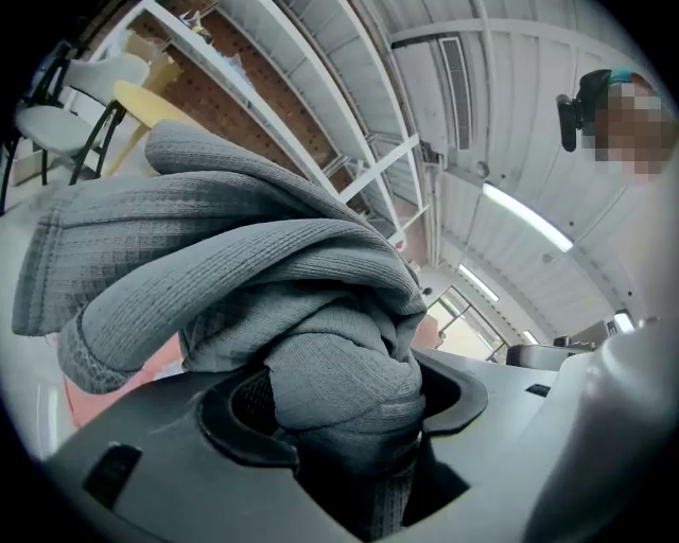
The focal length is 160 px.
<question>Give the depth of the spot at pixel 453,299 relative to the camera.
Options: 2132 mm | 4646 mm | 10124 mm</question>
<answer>4646 mm</answer>
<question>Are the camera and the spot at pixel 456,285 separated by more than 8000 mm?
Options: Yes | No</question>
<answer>No</answer>
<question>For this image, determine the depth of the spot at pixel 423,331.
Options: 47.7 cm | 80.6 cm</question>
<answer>47.7 cm</answer>
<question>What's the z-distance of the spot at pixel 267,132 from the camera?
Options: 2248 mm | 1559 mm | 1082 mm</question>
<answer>1082 mm</answer>
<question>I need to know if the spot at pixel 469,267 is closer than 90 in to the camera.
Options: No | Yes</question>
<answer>No</answer>
